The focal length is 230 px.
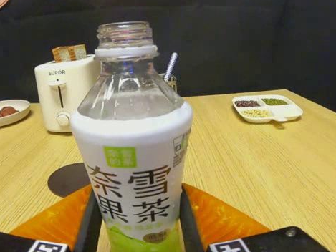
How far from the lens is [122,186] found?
100mm

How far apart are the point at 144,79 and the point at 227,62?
59.1 centimetres

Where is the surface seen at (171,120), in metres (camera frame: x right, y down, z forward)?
(0.001, -0.002, 0.091)

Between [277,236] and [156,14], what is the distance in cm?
61.5

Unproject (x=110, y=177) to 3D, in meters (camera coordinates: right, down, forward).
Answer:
(-0.024, 0.027, 0.098)

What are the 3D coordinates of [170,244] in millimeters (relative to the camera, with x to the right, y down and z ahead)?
(4, 88, 134)

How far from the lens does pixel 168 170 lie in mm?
102

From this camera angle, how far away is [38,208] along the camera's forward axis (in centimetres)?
22.1

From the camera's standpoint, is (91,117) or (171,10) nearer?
(91,117)

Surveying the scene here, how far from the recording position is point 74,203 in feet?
0.393

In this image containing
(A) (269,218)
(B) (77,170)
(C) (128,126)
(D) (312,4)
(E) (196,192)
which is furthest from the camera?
(D) (312,4)

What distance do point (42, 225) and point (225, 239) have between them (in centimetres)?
8.4

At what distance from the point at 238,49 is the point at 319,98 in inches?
14.80

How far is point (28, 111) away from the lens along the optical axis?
0.507 meters

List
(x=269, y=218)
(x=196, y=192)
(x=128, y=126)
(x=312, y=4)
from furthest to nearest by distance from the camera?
(x=312, y=4) > (x=269, y=218) > (x=196, y=192) > (x=128, y=126)

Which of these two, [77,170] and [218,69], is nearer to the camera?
[77,170]

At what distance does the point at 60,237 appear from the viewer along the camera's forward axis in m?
0.086

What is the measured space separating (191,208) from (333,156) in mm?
303

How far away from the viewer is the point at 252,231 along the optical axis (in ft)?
0.308

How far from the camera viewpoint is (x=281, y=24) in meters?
0.579

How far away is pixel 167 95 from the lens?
0.318 ft

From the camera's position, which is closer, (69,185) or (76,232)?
(76,232)

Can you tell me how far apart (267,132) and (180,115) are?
1.178ft
